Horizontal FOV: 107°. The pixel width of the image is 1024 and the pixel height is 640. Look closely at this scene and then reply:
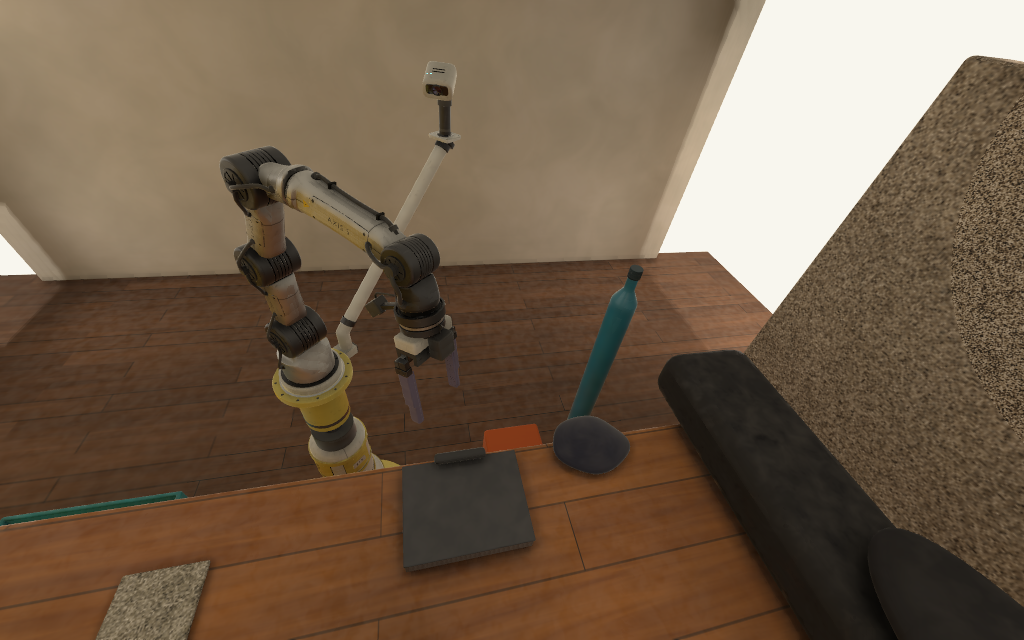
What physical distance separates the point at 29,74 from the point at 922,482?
396.7 cm

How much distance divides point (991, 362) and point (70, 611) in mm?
2370

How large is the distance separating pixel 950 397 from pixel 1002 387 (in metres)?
0.134

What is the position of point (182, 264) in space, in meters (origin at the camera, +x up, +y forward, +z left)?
(0.344, 2.373, 2.040)

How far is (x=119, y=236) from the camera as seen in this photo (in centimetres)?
218.6

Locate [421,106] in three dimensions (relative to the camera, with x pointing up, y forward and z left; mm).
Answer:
(1151, 2068, 488)

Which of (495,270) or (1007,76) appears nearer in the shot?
(1007,76)

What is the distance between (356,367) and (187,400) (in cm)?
74.7

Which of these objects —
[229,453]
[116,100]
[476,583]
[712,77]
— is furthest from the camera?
[712,77]

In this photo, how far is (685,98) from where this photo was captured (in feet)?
7.686

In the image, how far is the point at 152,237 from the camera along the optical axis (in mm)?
2228

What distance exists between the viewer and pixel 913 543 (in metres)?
0.667

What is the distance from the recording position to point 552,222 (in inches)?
107.88

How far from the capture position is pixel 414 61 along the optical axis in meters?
1.926

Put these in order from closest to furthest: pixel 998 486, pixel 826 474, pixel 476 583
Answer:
pixel 476 583
pixel 826 474
pixel 998 486

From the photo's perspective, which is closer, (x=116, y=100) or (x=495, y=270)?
(x=116, y=100)

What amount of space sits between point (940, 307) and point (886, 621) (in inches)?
47.47

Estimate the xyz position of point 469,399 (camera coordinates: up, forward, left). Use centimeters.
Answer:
(-40.9, 197.0, 21.8)

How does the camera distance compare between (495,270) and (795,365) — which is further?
(495,270)

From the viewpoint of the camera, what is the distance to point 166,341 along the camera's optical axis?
6.688 ft

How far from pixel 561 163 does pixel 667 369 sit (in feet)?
5.853

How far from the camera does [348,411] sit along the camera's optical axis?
3.404 feet

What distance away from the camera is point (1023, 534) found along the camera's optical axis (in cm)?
116.8
